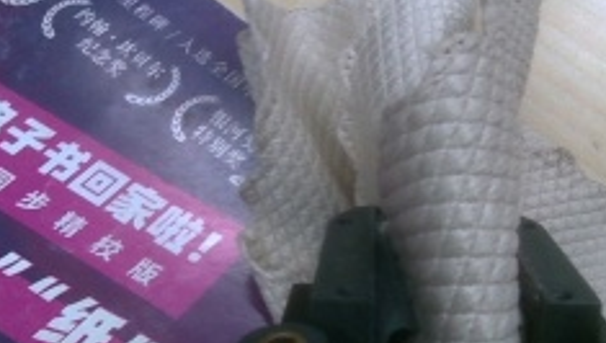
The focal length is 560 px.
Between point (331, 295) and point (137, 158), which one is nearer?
point (331, 295)

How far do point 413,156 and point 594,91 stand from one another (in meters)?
0.098

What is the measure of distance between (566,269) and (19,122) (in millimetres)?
120

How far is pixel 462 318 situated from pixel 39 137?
4.12 inches

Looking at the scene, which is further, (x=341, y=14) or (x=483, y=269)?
(x=341, y=14)

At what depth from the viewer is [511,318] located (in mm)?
71

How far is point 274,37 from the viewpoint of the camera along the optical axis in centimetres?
12.4

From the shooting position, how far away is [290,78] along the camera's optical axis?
0.388 feet

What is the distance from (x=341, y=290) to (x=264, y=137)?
0.156ft

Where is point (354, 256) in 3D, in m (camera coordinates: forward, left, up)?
(0.080, -0.008, -0.012)

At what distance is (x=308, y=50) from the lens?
0.121 m

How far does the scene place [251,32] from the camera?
129 millimetres

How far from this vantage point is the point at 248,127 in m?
0.125

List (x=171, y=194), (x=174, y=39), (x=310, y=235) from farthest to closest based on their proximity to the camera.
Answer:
(x=174, y=39), (x=171, y=194), (x=310, y=235)

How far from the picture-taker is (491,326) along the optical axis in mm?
70

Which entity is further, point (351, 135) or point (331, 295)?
point (351, 135)

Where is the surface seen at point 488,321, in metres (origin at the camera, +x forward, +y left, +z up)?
(0.070, -0.024, -0.020)

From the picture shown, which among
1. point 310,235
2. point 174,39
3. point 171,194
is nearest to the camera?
point 310,235

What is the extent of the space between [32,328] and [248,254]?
4.4 centimetres

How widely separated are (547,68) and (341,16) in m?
0.064

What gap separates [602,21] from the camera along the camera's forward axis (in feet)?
0.528

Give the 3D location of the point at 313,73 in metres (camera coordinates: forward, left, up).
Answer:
(0.117, -0.002, 0.020)

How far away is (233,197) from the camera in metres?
0.118
